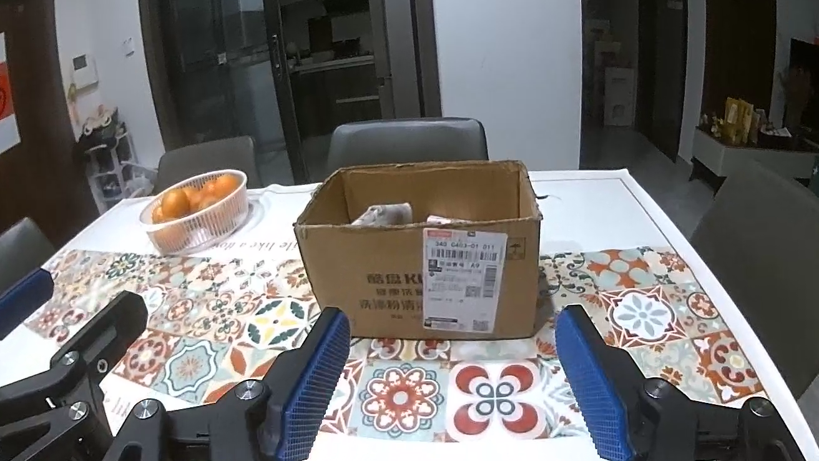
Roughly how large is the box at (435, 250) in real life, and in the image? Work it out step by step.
Real span ≈ 22.6 cm
Edge pixels: (300, 250), (538, 250)
Apparent span = 538 - 300 = 238 px
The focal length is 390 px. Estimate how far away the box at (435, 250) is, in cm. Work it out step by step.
Depth = focal length · real span / apparent span = 390 · 22.6 / 238 = 37.0 cm
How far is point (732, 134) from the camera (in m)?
1.889
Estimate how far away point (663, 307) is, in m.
0.409
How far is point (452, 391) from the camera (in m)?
0.344
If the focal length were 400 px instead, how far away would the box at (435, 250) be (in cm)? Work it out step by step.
Depth = focal length · real span / apparent span = 400 · 22.6 / 238 = 38.0 cm
